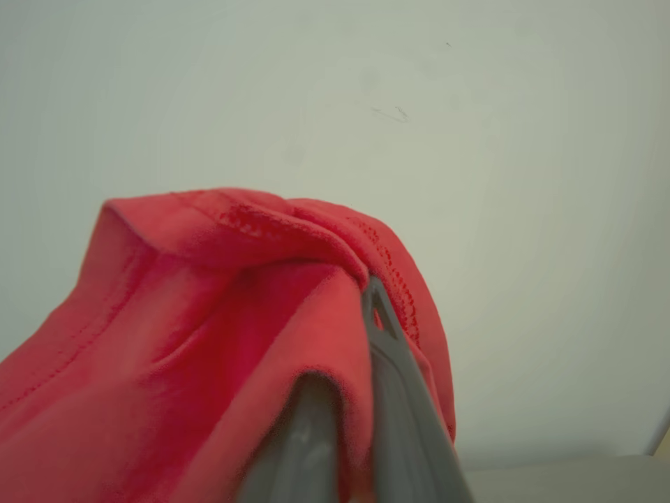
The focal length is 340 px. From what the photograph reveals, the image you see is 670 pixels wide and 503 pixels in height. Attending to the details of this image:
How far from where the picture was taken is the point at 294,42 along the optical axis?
0.402 meters

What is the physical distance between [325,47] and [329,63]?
0.052 feet

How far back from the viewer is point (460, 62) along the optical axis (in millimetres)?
407

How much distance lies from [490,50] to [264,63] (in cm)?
27.1

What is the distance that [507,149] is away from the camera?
1.513ft

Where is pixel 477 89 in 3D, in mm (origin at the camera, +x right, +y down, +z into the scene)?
(176, -201, 415)

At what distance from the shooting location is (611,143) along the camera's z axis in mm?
442

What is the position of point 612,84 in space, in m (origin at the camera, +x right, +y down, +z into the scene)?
(0.380, -0.233, 0.431)

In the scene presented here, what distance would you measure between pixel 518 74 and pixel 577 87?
0.090m

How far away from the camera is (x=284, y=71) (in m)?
0.417

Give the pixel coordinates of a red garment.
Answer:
[167,335]

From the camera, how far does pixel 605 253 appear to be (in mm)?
527

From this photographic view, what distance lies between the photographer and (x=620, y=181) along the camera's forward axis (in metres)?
0.463

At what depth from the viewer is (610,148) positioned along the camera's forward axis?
44.5cm

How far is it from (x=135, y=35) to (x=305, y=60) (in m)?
0.182
